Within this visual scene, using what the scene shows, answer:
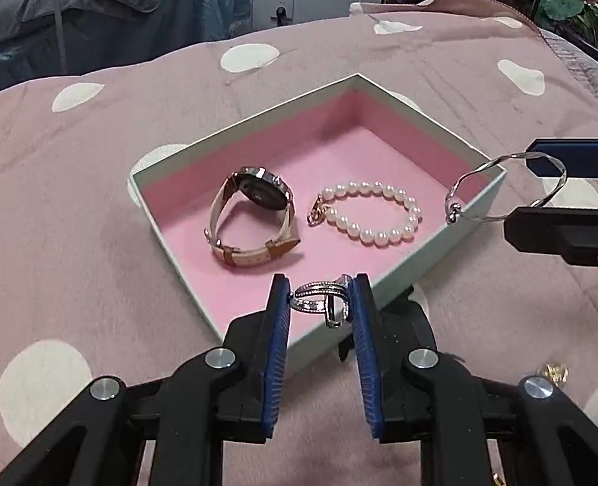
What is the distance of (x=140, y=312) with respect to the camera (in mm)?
212

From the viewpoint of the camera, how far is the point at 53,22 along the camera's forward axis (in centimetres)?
59.9

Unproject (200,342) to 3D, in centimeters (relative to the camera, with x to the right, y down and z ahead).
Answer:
(-5.5, 5.7, 20.6)

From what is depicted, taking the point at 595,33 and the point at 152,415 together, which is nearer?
the point at 152,415

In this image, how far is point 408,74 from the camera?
0.36 meters

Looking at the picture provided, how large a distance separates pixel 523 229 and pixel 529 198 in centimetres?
18.2

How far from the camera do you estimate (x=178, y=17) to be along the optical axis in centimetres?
71.1

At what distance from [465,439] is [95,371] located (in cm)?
19.4

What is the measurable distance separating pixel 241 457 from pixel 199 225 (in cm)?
15.5

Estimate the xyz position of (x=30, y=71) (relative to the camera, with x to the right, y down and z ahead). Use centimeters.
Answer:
(-67.1, -38.6, 69.6)

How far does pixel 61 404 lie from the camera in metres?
0.17

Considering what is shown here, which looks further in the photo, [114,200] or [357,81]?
[357,81]

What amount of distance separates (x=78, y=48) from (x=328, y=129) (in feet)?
2.25

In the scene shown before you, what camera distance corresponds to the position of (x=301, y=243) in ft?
0.82

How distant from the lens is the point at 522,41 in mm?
419

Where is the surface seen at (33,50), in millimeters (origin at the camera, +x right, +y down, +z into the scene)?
(-639, -420, 654)

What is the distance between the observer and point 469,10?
0.48m

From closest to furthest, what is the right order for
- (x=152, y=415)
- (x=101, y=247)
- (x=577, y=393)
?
(x=152, y=415)
(x=577, y=393)
(x=101, y=247)

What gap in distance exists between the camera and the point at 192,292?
0.18 meters

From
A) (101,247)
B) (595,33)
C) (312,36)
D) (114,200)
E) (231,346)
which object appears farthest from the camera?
(595,33)

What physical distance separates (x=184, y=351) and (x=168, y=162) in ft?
0.39

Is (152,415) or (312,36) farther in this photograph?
(312,36)

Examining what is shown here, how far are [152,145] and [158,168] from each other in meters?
0.08
